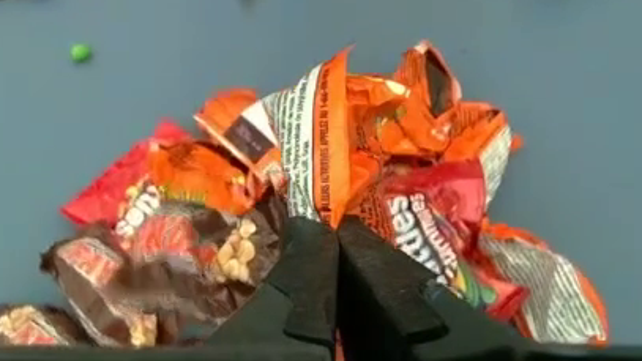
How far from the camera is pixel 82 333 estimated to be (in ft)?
0.748

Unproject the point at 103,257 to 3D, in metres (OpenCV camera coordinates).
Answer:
(-0.103, 0.036, 0.236)

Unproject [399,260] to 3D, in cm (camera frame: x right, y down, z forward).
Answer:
(1.2, 1.3, 8.3)

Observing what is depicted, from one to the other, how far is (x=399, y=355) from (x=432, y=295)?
11 millimetres

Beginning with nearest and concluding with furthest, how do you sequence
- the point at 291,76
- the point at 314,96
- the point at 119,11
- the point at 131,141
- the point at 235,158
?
1. the point at 314,96
2. the point at 235,158
3. the point at 131,141
4. the point at 291,76
5. the point at 119,11

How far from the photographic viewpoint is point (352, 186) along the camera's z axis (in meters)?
0.109

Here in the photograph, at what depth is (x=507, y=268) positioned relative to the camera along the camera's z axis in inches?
9.46

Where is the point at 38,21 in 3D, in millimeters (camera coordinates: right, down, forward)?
(-211, -119, 361)

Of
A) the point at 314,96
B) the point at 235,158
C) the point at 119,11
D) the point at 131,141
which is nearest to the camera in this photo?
the point at 314,96

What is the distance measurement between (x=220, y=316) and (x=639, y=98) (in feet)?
0.894

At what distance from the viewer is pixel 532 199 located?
0.920ft

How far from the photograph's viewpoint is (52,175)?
29.2 centimetres

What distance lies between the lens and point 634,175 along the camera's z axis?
0.287 metres

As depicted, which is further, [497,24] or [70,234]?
[497,24]

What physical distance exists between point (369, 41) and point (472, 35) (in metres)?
0.068

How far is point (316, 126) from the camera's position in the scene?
116mm

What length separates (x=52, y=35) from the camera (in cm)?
35.4

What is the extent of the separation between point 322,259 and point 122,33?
326 mm

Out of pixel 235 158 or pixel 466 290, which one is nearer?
pixel 466 290

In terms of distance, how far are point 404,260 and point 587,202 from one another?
0.764 ft

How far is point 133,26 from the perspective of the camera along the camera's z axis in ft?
1.170

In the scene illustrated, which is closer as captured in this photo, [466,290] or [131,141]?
[466,290]

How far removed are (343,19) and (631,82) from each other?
7.26 inches
